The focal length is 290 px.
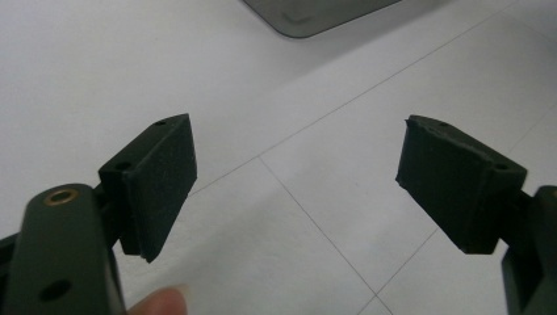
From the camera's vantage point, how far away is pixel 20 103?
0.168 metres

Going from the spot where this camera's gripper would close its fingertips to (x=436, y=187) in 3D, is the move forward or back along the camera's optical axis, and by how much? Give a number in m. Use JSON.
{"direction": "back", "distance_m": 0.021}

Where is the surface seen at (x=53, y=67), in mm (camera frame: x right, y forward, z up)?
(-147, 185, 59)

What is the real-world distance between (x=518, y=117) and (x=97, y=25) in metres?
0.319

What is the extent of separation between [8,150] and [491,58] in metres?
0.350

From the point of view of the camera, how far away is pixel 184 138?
0.098 m

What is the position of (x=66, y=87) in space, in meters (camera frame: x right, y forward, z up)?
(-0.133, 0.178, 0.044)

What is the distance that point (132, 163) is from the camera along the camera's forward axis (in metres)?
0.073

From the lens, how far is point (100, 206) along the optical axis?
7.4 cm

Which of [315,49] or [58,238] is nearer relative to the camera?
[58,238]

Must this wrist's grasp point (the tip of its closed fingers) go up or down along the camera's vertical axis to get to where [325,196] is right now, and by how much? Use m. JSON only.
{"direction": "down", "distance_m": 0.026}

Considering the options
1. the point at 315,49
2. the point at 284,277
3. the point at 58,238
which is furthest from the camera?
the point at 315,49

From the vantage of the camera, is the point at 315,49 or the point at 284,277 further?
the point at 315,49

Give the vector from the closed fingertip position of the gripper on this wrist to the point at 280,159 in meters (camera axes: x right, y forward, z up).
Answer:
(-0.004, 0.059, -0.006)

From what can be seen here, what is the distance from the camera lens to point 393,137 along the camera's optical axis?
0.607 feet

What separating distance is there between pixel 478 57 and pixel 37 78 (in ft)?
1.089

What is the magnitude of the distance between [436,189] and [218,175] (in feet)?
0.353

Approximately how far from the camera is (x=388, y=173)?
0.170 m

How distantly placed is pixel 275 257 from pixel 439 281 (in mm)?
83

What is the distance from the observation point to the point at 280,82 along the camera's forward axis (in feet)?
0.656

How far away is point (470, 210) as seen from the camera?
0.248 feet

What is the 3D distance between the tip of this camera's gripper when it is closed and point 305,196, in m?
0.056

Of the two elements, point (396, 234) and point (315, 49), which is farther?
point (315, 49)

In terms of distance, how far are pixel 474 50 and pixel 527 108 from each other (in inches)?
2.62

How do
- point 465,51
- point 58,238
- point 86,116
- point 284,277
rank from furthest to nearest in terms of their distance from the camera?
point 465,51
point 86,116
point 284,277
point 58,238

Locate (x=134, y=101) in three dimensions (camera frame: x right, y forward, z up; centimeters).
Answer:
(-9.0, 17.7, 3.5)

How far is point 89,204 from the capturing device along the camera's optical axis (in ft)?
0.219
